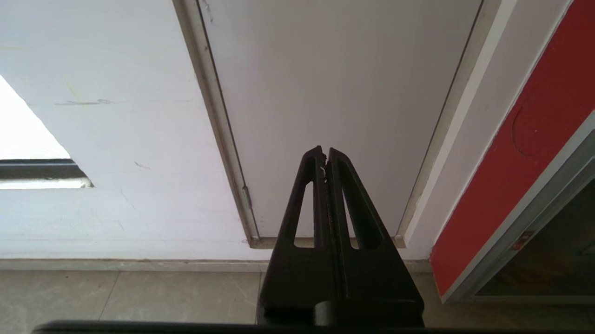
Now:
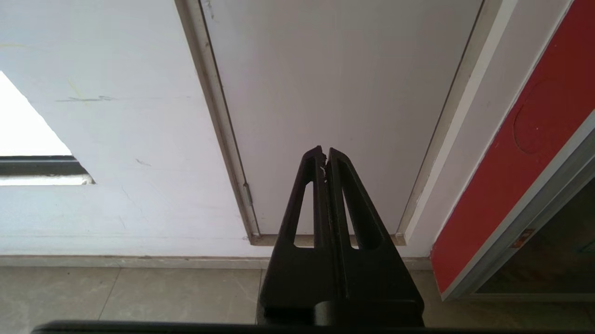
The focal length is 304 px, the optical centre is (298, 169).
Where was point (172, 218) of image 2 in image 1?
[171, 221]
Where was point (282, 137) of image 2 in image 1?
[281, 140]
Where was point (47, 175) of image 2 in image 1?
[46, 179]
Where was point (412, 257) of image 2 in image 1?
[411, 259]
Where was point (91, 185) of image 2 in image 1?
[89, 188]
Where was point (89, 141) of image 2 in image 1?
[88, 145]
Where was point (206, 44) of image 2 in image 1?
[205, 48]
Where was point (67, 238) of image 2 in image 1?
[66, 242]
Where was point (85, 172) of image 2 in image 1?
[84, 176]
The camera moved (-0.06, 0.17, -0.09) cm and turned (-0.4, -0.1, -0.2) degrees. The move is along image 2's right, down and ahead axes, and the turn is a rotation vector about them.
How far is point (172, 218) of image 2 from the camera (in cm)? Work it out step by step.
In image 1: (171, 221)
Lens distortion: small
With the camera's turn undone = (171, 221) rotated by (0.4, 0.1, 0.2) degrees = (172, 218)
Disparity in x = 172 - 172 = 0 px, too small to triangulate
Estimated depth: about 100.4 cm
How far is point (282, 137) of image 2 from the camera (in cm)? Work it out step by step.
In image 1: (281, 140)
Lens distortion: small
With the camera's turn undone = (281, 140) rotated by (0.4, 0.1, 0.2) degrees = (282, 138)
Disparity in y = 138 - 137 = 1 px, too small to triangulate
Estimated depth: about 77.1 cm
